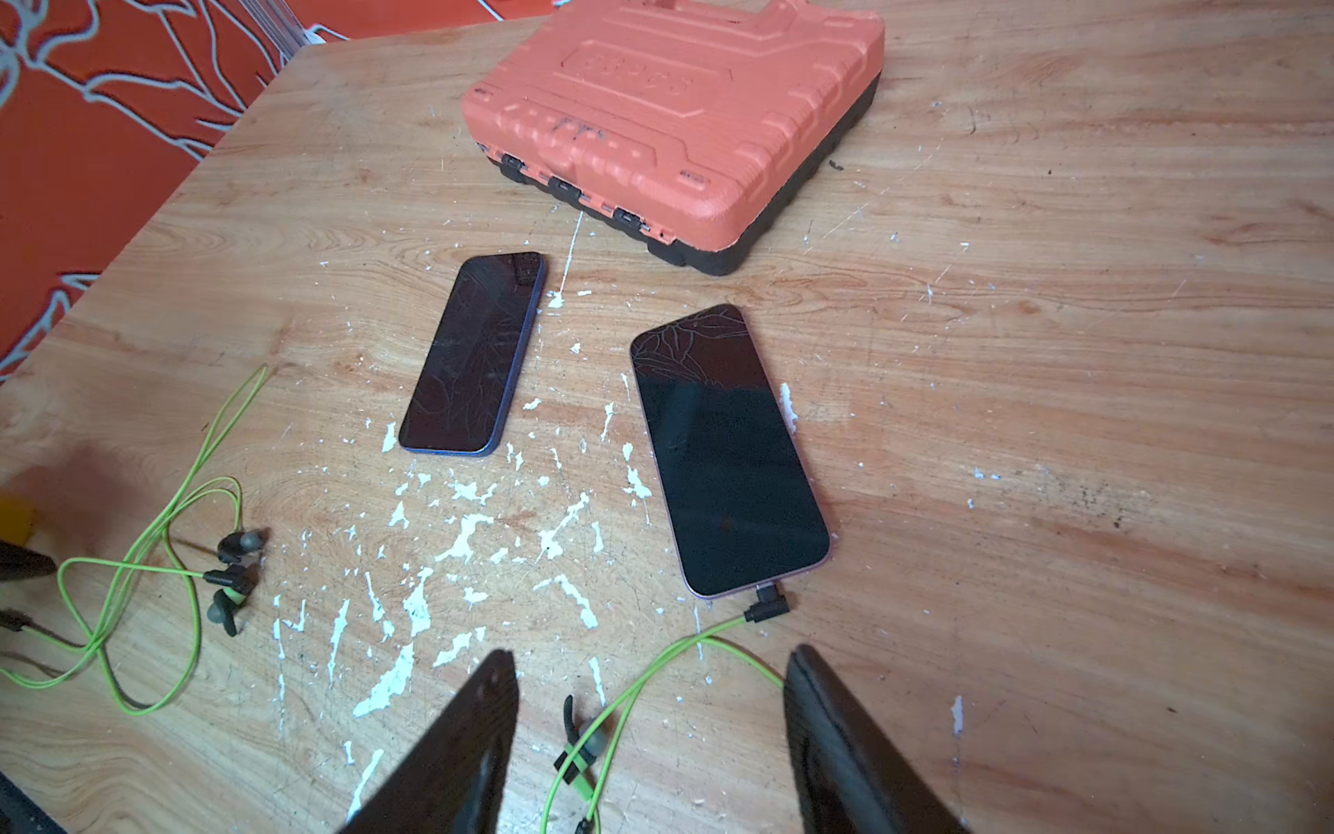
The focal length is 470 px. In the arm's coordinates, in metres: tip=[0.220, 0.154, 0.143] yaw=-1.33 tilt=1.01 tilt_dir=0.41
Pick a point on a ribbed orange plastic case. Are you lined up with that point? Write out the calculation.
Ribbed orange plastic case: at (669, 114)
Spot straight below the gripper: (730, 686)
Error right in the picture ≈ -0.011 m
Error up in the picture ≈ 0.296 m
Picture right, in the arm's axes = (cos(yaw), sin(yaw)) = (cos(-1.33), sin(-1.33)) = (0.238, -0.971)
Picture up, in the arm's axes = (-sin(yaw), cos(yaw)) = (0.971, 0.238)
Move = error right × picture right + error up × picture up = -0.011 × (0.238, -0.971) + 0.296 × (0.971, 0.238) = (0.285, 0.081) m
Goal = tip + move = (0.220, 0.154) + (0.285, 0.081) = (0.505, 0.235) m
Length of the move = √(0.285² + 0.081²) = 0.296 m
Lined up (within 0.02 m)? 0.296 ≥ 0.02, so no
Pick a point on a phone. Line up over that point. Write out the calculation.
Phone: at (747, 522)
Spot straight below the gripper: (730, 686)
Error right in the picture ≈ 0.014 m
Error up in the picture ≈ 0.065 m
Picture right, in the arm's axes = (cos(yaw), sin(yaw)) = (cos(-1.33), sin(-1.33)) = (0.238, -0.971)
Picture up, in the arm's axes = (-sin(yaw), cos(yaw)) = (0.971, 0.238)
Move = error right × picture right + error up × picture up = 0.014 × (0.238, -0.971) + 0.065 × (0.971, 0.238) = (0.066, 0.002) m
Goal = tip + move = (0.220, 0.154) + (0.066, 0.002) = (0.286, 0.156) m
Length of the move = √(0.066² + 0.002²) = 0.066 m
Lined up to begin with (within 0.02 m)? 0.066 ≥ 0.02, so no
